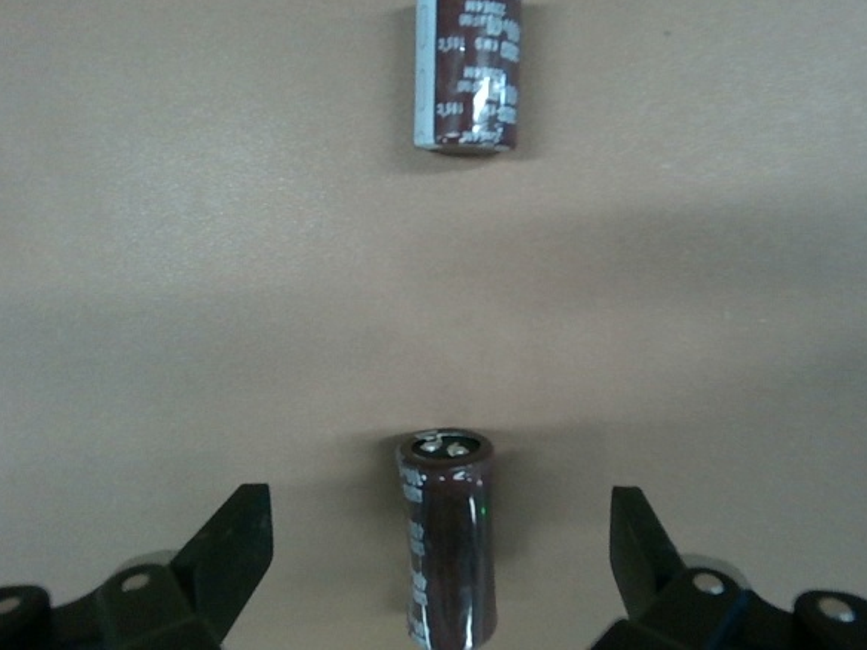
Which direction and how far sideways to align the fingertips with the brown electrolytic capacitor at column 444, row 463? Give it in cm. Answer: 0.1 centimetres to the right.
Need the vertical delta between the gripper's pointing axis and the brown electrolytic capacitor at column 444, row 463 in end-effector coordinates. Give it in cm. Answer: 1.4 centimetres up.
